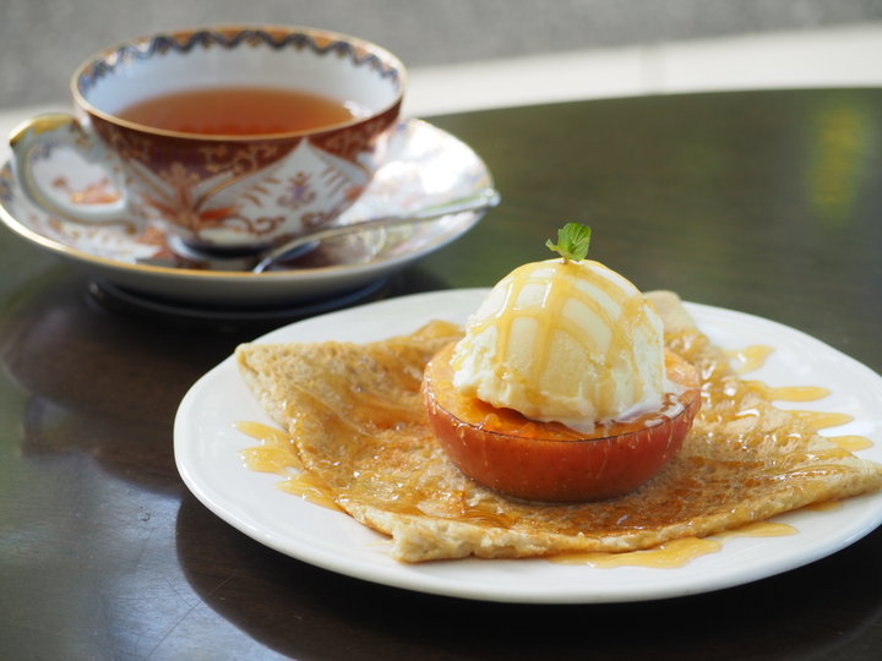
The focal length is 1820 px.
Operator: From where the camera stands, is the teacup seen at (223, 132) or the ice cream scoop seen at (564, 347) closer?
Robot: The ice cream scoop.
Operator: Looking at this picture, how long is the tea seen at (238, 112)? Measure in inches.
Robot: 3.0 inches.
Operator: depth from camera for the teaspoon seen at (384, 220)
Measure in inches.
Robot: 22.4 inches.
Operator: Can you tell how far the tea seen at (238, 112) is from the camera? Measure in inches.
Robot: 23.3 inches.
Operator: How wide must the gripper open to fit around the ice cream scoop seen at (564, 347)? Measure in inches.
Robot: 1.8 inches.
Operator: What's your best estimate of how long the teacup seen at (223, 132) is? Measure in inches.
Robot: 4.8 inches.
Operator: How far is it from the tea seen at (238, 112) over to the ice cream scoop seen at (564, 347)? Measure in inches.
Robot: 8.2 inches.
